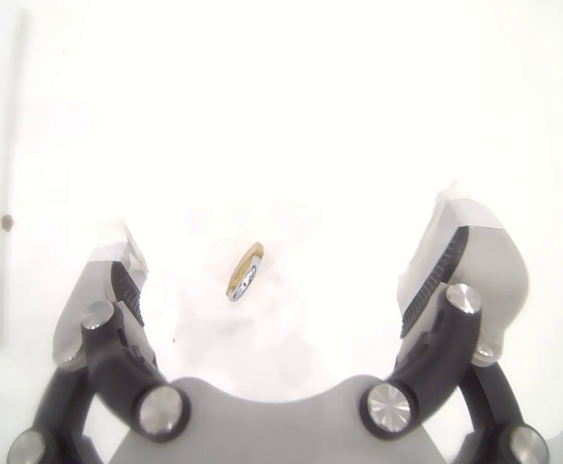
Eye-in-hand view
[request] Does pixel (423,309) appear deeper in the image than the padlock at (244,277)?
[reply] No.
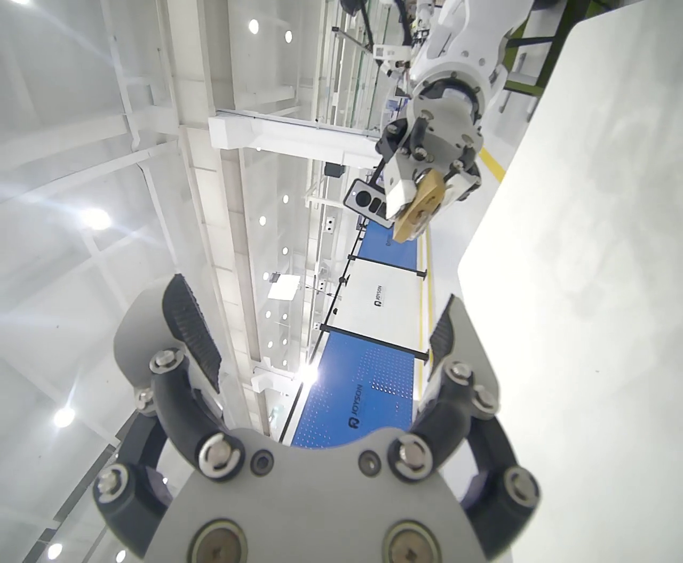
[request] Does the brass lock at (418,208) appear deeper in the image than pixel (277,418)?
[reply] No.
